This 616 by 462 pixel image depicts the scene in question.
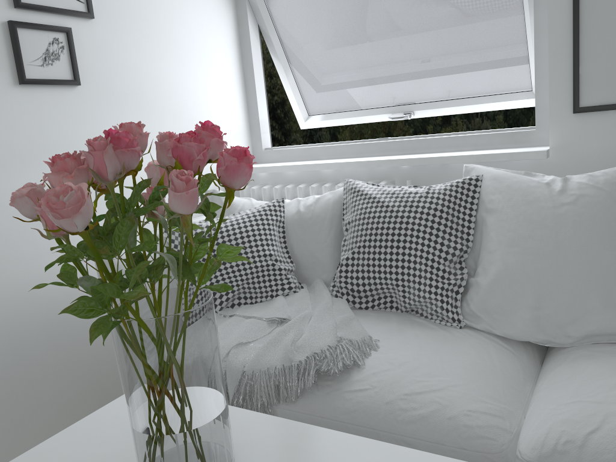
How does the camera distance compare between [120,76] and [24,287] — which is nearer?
[24,287]

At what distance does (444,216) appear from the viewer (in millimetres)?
1699

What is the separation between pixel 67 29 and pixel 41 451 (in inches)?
55.3

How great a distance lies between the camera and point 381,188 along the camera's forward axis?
1897 millimetres

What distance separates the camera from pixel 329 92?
9.27ft

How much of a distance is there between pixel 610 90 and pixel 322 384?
53.5 inches

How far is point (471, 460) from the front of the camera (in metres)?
1.15

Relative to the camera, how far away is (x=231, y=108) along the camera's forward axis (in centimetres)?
261

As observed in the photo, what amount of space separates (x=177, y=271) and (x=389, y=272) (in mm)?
1006

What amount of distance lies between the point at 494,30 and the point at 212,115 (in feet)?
4.26

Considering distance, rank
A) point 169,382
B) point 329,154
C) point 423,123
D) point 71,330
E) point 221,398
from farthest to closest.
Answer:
point 423,123, point 329,154, point 71,330, point 221,398, point 169,382

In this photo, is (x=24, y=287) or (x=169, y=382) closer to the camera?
(x=169, y=382)

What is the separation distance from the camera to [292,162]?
2.57 metres

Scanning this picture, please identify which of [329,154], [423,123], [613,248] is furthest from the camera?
[423,123]

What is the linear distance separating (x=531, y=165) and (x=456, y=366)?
3.12 ft

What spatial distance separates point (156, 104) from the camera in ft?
7.21

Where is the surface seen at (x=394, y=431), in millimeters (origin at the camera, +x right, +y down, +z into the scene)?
(201, 467, 1242)

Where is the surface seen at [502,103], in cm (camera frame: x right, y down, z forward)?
(89, -59, 245)

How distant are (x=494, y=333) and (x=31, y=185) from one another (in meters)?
1.25

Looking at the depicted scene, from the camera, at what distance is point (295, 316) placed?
1.68 m

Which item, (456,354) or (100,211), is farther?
(100,211)

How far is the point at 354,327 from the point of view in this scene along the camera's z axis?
1.60 meters

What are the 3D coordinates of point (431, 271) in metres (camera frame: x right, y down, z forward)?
(0.38, 0.12, 1.63)
